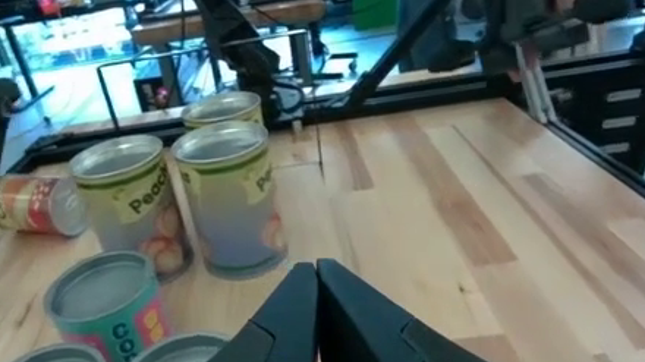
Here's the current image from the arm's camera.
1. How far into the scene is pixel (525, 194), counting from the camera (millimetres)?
500 millimetres
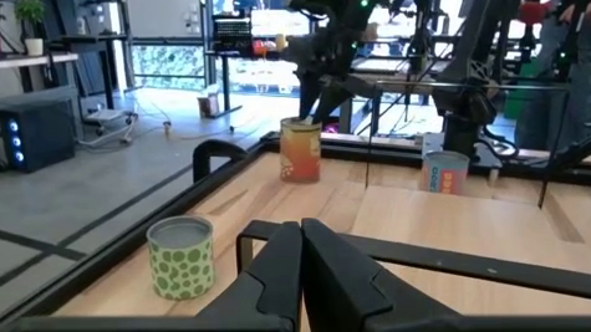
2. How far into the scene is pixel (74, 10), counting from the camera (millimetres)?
3494 millimetres
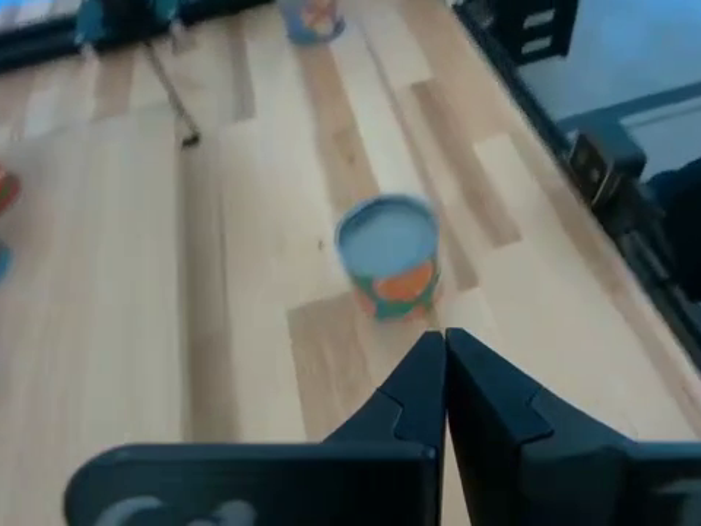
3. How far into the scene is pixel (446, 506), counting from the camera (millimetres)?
249 millimetres
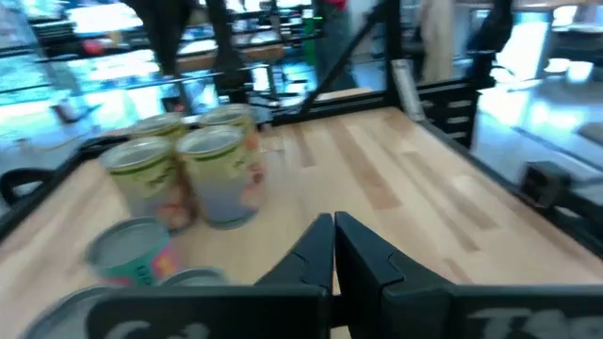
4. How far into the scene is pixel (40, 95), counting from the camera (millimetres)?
3590 millimetres
